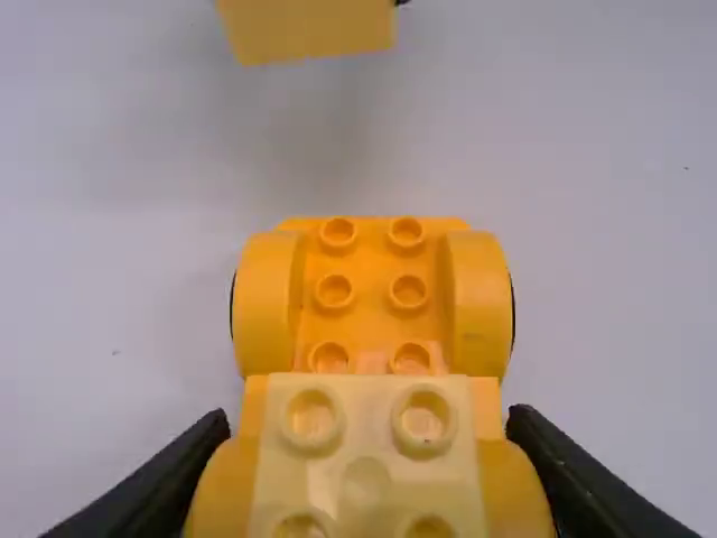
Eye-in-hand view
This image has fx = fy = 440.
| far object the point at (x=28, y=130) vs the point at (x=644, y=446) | point at (x=28, y=130) |
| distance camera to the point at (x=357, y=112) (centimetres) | 16.2 |
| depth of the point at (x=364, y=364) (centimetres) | 8.7 |
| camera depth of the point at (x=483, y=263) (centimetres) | 8.9 |
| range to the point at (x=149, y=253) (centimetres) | 13.0 |
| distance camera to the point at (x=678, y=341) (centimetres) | 11.3 |
